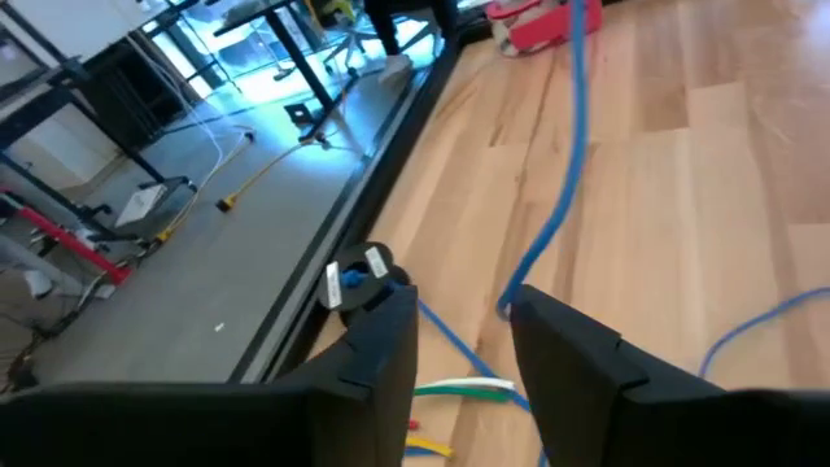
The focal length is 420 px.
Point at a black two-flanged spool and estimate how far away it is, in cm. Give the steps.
Pixel: (365, 260)
Opposite edges: (323, 304), (391, 255)
Size in pixels = √((391 − 323)² + (304 − 255)²) = 84 px
Physical size ≈ 6.6 cm
Depth = focal length × physical size ÷ size in pixels = 420 × 6.6 ÷ 84 = 33.0 cm
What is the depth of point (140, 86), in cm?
409.9
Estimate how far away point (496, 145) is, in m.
0.43
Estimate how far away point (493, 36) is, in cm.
61.7
